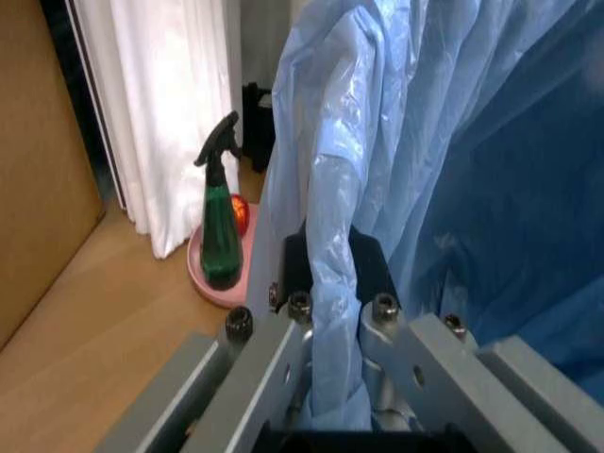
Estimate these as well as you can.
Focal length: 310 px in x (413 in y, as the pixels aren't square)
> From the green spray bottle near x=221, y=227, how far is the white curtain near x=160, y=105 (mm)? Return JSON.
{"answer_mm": 181}
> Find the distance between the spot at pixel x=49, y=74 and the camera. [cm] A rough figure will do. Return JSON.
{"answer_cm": 50}
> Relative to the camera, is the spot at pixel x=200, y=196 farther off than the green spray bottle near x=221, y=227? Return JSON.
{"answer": true}
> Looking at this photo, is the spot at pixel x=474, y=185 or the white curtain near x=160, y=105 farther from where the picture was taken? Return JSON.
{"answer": "white curtain near x=160, y=105"}
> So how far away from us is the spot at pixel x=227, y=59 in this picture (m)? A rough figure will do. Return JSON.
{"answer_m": 0.54}
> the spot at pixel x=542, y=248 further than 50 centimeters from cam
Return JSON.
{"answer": false}
